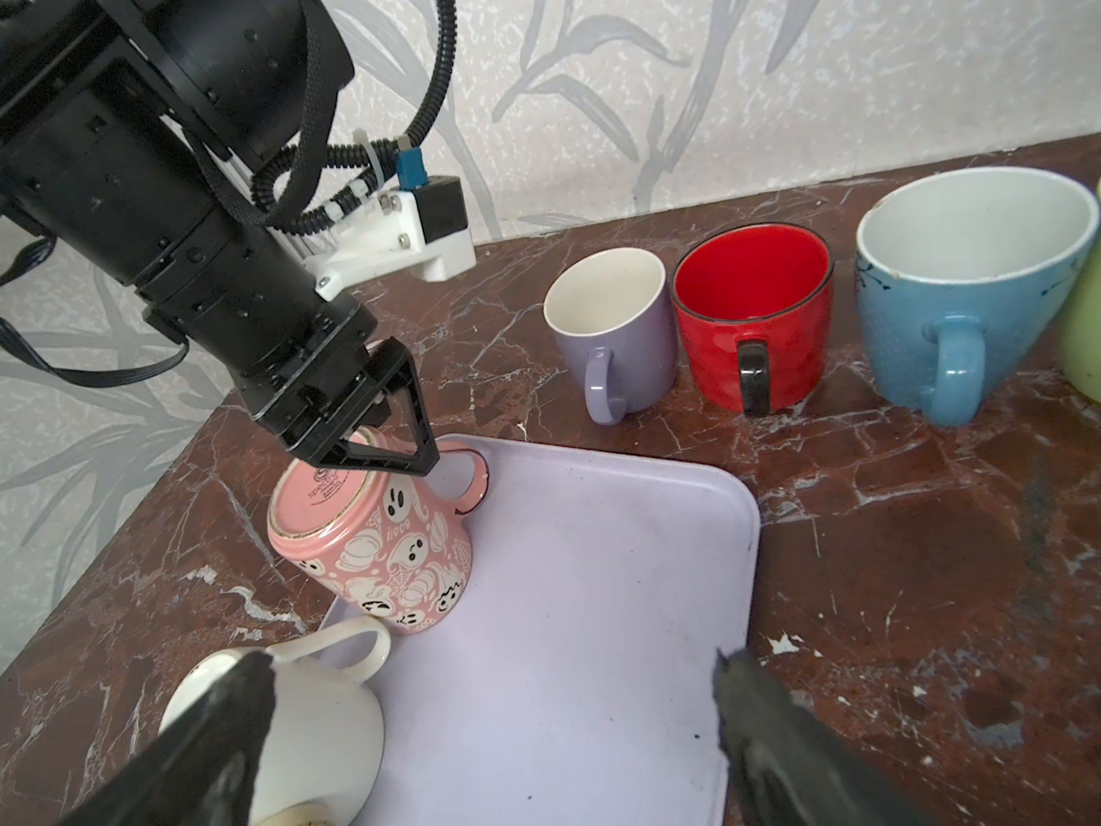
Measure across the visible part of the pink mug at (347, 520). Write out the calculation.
True size ≈ 13.6 cm
Endpoints: (269, 506), (472, 545)
Size in pixels = √((472 − 269)² + (545 − 506)²) = 207 px
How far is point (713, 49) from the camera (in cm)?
44.0
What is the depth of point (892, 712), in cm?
21.4
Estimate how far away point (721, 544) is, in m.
0.28
